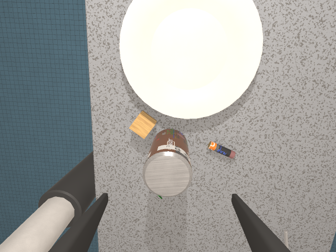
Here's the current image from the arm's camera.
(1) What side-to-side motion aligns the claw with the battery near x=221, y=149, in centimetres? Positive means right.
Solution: 9.5
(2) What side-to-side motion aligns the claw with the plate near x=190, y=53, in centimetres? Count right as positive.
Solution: 3.5
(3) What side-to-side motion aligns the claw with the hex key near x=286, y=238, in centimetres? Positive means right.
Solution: 24.1
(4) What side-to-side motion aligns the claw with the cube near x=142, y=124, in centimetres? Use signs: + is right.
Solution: -4.5
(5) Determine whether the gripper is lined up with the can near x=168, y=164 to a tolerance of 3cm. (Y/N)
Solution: Y
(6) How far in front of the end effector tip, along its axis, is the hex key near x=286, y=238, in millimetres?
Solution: 204
